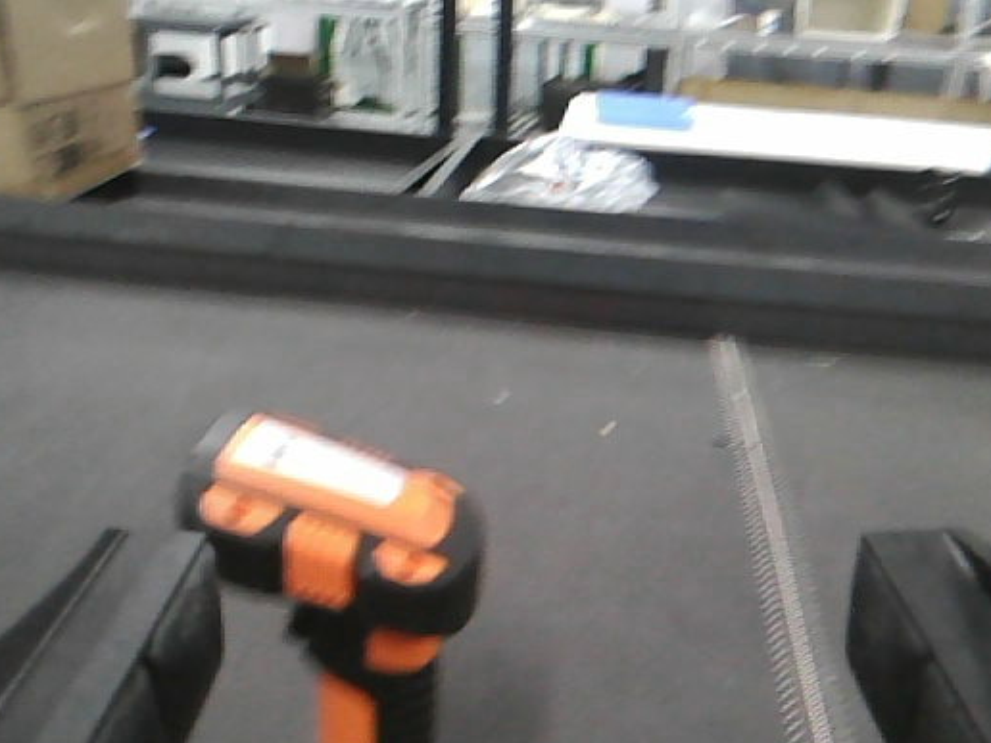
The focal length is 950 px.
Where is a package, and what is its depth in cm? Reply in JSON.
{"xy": [552, 169], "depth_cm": 167.7}
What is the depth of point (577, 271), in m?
0.945
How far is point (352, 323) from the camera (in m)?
0.937
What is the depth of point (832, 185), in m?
1.908
